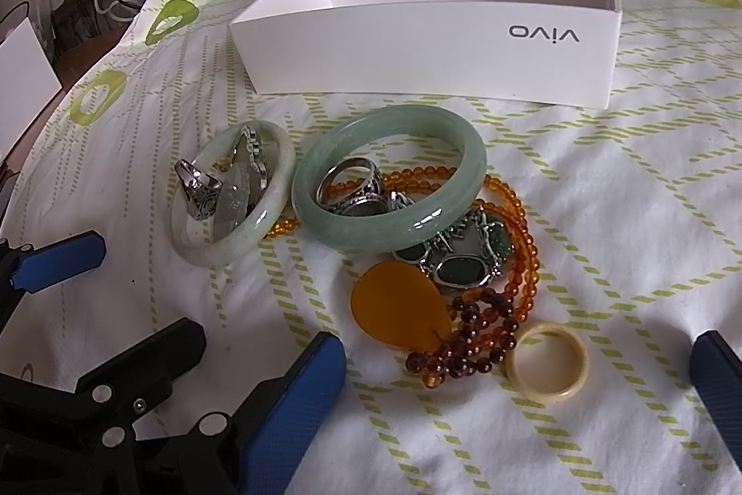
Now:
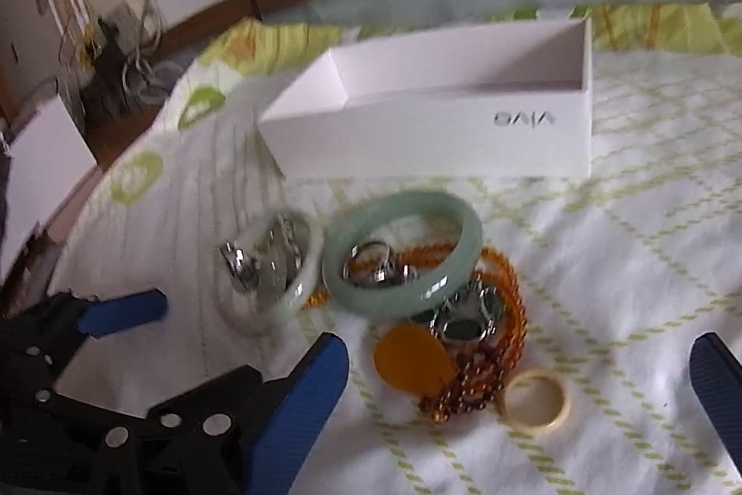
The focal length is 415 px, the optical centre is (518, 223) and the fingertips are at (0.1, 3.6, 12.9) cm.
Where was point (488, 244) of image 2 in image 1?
[491, 171]
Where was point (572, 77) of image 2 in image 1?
[594, 0]
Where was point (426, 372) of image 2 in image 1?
[417, 322]
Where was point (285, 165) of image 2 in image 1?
[257, 75]
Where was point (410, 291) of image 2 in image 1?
[397, 221]
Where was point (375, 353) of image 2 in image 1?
[352, 294]
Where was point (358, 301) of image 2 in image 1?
[333, 230]
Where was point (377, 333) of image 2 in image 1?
[354, 270]
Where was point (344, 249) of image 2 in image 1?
[318, 168]
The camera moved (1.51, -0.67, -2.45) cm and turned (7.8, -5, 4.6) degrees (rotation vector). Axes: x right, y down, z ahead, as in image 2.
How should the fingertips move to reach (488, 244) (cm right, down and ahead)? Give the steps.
In image 1: (491, 171)
Lens distortion: small
With the camera's turn undone = (491, 171) rotated by (-7.8, 5, -4.6) degrees = (526, 229)
Parallax in x = 526 − 488 = 38 px
Pixels from centre = 526 − 518 = 8 px
Depth = (focal length × move right − pixels from centre × move ahead) ÷ parallax = (415 × 1.51 − 8 × (-2.45)) ÷ 38 = (626.65 − (-19.6)) ÷ 38 = 646.25 ÷ 38 = 17.0 cm
Right of the camera = (x − centre x) × depth ÷ focal length = (488 − 518) × 17.0 ÷ 415 = -1.2 cm
Down from the camera = (y − centre y) × depth ÷ focal length = (244 − 223) × 17.0 ÷ 415 = 0.9 cm
Offset = (right, down, depth) − fingertips = (-1.2, 0.9, 17.0) − (0.1, 3.6, 12.9) = (-1.3, -2.7, 4.1) cm
Is that point where the fingertips would close? no
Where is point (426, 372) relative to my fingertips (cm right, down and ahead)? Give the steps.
In image 1: (417, 322)
Lens distortion: small
With the camera's turn undone = (417, 322) rotated by (-7.8, 5, -4.6) degrees = (462, 389)
Parallax in x = 462 − 426 = 36 px
Pixels from centre = 462 − 518 = -56 px
Depth = (focal length × move right − pixels from centre × move ahead) ÷ parallax = (415 × 1.51 − (-56) × (-2.45)) ÷ 36 = (626.65 − 137.2) ÷ 36 = 489.45 ÷ 36 = 13.6 cm
Right of the camera ≈ -3.2 cm
Down from the camera ≈ 5.2 cm
Offset = (right, down, depth) − fingertips = (-3.2, 5.2, 13.6) − (0.1, 3.6, 12.9) = (-3.3, 1.6, 0.7) cm
Is that point where the fingertips would close? maybe
